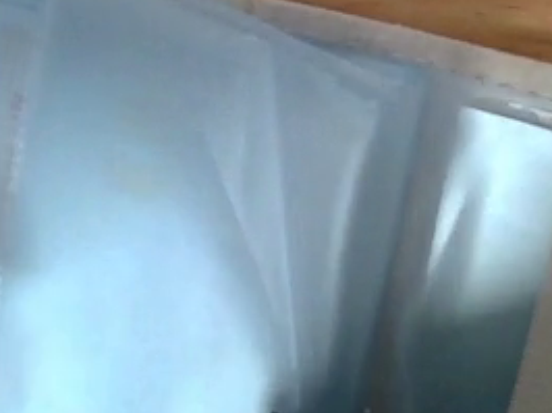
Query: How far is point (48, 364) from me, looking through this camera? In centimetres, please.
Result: 12.4 cm.
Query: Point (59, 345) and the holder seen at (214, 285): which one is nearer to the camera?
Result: The holder seen at (214, 285).
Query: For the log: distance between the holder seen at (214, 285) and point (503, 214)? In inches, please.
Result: 1.5 in.
